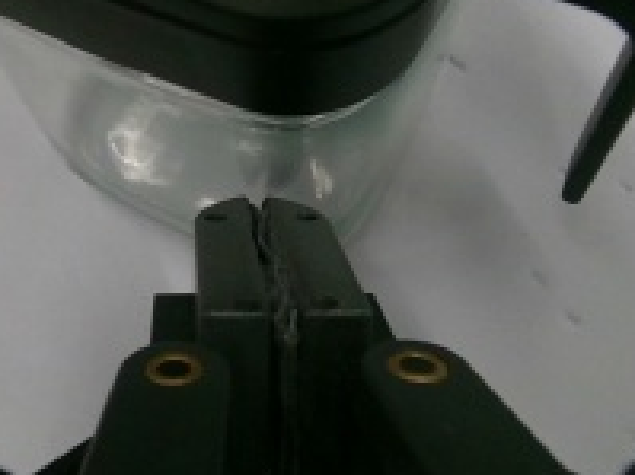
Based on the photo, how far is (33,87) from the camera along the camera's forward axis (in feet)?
0.505

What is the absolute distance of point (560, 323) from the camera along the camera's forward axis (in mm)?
146

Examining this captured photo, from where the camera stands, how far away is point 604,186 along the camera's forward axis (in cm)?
15.6

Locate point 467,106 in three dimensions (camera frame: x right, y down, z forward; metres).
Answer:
(0.032, -0.029, 0.161)

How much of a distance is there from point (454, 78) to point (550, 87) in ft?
0.067

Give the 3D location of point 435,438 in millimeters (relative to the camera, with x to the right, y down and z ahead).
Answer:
(10, 18, 65)

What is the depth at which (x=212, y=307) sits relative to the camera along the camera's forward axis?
8.0 cm

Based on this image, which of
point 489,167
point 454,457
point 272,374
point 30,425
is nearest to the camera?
point 454,457

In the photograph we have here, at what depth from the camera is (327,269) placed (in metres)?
0.089

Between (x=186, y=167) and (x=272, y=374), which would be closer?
(x=272, y=374)

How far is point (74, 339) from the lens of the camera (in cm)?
13.8

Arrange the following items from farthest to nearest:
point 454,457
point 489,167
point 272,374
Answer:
point 489,167
point 272,374
point 454,457

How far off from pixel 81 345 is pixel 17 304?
0.056 ft

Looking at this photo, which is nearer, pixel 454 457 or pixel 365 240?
pixel 454 457

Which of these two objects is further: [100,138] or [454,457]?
[100,138]

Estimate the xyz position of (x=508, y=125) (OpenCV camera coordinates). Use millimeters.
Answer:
(41, -25, 160)

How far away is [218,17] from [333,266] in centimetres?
3.6

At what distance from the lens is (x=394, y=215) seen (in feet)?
0.496

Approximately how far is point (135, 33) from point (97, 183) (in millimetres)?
81

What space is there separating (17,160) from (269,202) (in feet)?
0.241

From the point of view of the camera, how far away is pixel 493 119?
0.525 feet

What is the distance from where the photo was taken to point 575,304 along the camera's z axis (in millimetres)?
147
